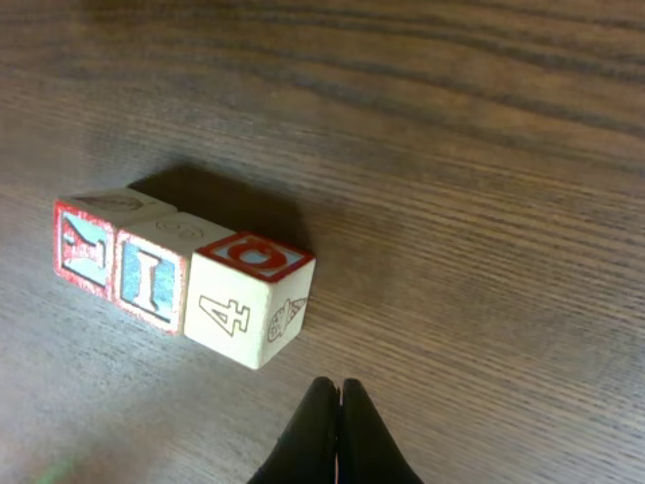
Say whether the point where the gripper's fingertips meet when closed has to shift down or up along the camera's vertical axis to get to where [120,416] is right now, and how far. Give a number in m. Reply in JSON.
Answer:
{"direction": "down", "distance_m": 0.053}

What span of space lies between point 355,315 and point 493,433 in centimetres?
5.8

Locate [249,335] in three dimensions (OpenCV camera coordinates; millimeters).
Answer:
(-22, 28, 133)

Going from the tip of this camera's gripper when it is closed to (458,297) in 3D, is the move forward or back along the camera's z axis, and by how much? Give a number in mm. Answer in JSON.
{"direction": "forward", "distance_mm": 38}

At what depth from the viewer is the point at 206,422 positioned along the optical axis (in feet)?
0.638

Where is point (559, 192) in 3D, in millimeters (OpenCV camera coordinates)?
(64, -13, 115)

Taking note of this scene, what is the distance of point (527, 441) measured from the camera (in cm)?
13.5

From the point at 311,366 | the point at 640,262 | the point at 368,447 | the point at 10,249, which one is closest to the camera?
the point at 368,447

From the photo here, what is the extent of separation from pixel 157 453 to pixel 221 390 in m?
0.062

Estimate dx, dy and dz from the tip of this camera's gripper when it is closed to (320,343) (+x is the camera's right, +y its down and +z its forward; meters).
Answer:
(-0.003, 0.002, 0.064)

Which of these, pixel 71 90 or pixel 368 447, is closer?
pixel 368 447

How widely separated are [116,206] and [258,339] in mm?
75

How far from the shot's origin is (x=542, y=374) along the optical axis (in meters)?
0.128

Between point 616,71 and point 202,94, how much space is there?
126mm

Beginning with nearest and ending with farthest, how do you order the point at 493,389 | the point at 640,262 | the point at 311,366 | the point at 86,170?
the point at 640,262 < the point at 493,389 < the point at 311,366 < the point at 86,170

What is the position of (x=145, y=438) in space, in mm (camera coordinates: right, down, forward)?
(-87, 97, 216)

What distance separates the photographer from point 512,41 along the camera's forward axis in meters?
0.111

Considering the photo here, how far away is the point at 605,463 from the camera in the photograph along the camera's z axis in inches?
4.96

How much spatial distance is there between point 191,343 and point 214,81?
4.19 inches

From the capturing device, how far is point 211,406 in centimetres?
19.1

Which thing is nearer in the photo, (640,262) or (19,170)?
(640,262)

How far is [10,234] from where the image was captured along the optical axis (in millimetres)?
223

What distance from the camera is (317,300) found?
15.5 centimetres

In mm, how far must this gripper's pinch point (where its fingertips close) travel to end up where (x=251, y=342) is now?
45

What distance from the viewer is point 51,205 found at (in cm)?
20.4

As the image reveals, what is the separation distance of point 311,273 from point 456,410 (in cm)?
6.6
